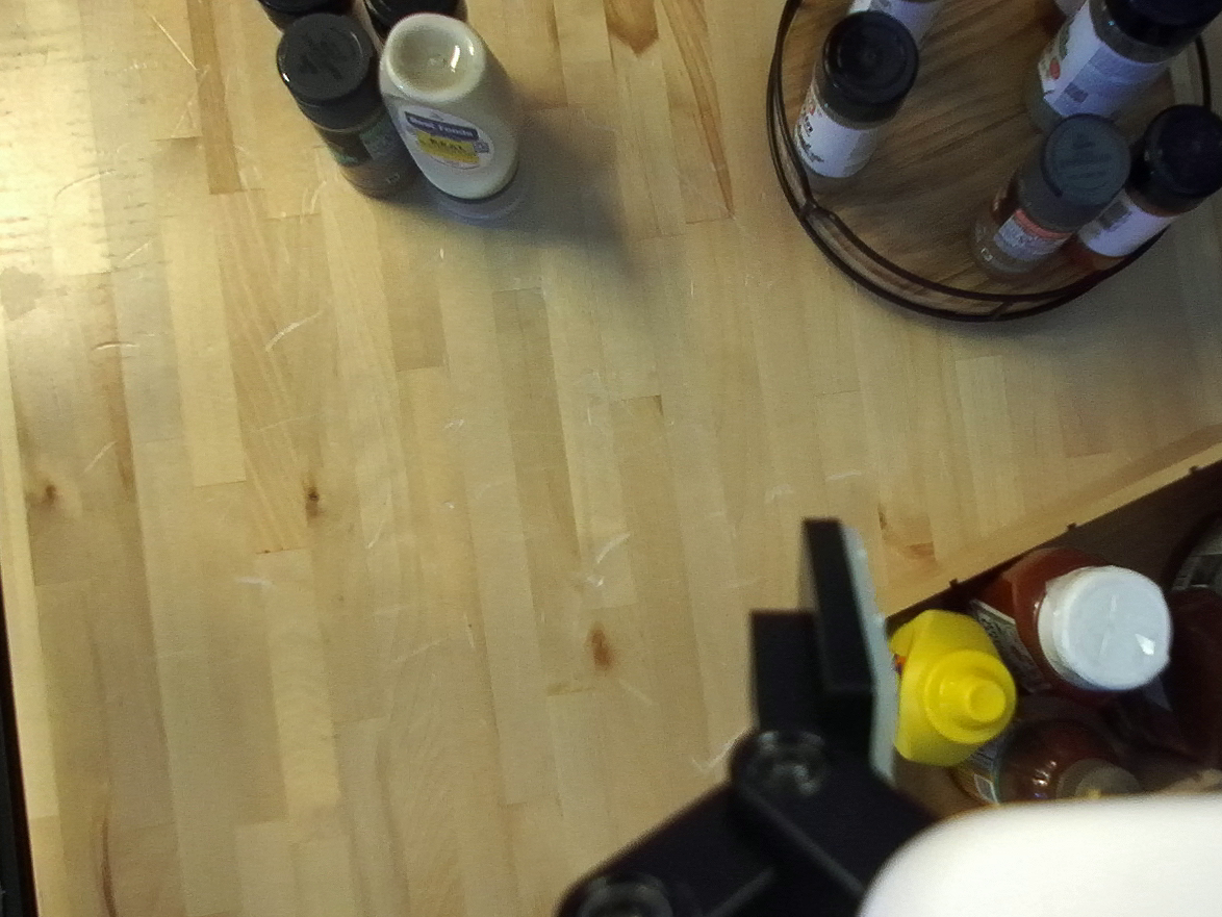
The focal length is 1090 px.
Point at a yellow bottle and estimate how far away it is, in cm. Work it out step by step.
Position in the image: (947, 704)
Edge pixels: (952, 612), (958, 764)
Size in pixels = √((958 - 952)² + (764 - 612)²) = 152 px
Actual size ≈ 6.8 cm
Distance from the camera = focal length × actual size / size in pixels = 1090 × 6.8 / 152 = 48.8 cm
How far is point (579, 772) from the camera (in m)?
0.590
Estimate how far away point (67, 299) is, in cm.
58.2
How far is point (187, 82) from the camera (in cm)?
59.4
